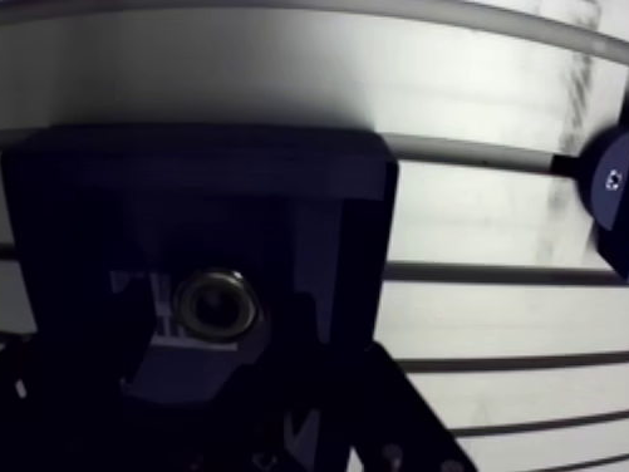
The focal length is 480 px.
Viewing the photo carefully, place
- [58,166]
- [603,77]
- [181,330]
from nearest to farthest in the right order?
[58,166], [603,77], [181,330]

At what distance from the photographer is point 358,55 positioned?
0.151 metres

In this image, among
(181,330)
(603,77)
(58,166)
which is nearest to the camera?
(58,166)

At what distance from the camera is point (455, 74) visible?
15.4 centimetres

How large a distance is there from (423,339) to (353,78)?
0.377ft

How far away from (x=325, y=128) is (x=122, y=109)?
0.235 ft

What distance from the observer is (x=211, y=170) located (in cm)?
13.7

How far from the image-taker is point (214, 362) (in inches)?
7.77

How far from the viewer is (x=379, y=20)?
5.75 inches

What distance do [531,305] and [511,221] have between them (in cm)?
4.6

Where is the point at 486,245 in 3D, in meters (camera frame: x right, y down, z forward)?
(0.069, 0.003, 0.184)

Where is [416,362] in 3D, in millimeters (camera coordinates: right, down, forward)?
(48, 59, 218)

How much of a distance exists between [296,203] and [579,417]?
222 millimetres

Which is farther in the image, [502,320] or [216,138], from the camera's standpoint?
[502,320]

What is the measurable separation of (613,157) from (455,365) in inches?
4.72

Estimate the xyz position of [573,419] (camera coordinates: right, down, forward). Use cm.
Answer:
(15.8, 11.0, 24.6)

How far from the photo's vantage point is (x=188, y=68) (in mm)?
151

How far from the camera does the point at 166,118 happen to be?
0.518 ft

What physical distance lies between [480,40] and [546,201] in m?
0.070

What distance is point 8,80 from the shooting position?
14.6cm

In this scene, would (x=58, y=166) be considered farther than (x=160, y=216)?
No

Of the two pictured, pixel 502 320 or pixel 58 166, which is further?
pixel 502 320

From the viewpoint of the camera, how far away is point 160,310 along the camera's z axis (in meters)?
0.184
